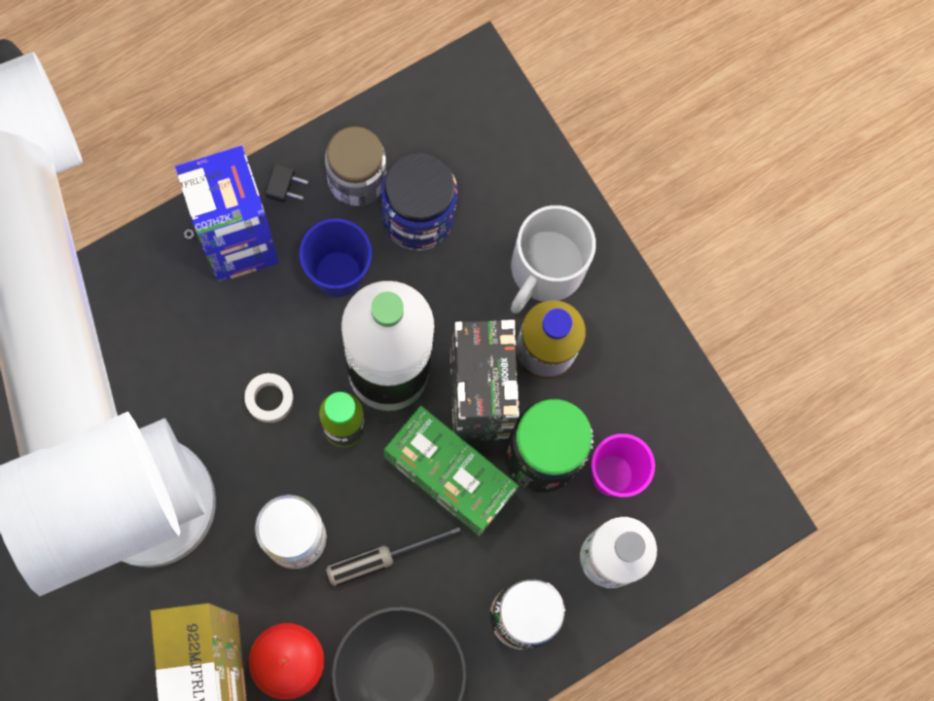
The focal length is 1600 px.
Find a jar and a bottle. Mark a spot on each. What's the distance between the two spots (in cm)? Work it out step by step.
Jar: pixel (548, 445), depth ≈ 160.2 cm
Bottle: pixel (550, 339), depth ≈ 165.2 cm
Difference across the image ≈ 10.7 cm
Depth difference = 165.2 - 160.2 = 5.0 cm
Total distance = √(difference across the image² + depth difference²) = √(10.7² + 5.0²) = 11.8 cm
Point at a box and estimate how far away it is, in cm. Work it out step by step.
Position in the image: (449, 470)
Edges: (401, 430), (498, 510)
Apparent size = √((498 - 401)² + (510 - 430)²) = 126 px
True size ≈ 13.2 cm
Distance from the camera = focal length · true size / apparent size = 1600 · 13.2 / 126 = 167.6 cm
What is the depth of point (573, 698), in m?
2.54
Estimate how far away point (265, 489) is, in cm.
172.9
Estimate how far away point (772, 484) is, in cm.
175.4
